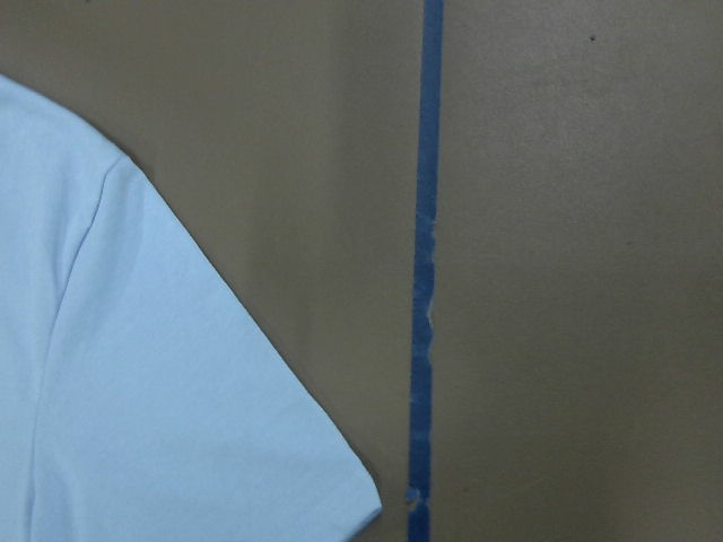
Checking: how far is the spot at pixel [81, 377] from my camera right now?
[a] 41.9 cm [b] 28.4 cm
[b]
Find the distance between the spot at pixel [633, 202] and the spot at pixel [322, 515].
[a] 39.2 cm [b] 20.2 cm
[b]
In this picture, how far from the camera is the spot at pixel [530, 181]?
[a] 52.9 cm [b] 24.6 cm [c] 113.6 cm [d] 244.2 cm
[b]
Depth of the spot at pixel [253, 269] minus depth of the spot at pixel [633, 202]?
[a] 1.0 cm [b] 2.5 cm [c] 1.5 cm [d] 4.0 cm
[d]
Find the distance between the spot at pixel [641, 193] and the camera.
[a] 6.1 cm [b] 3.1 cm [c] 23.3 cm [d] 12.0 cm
[c]
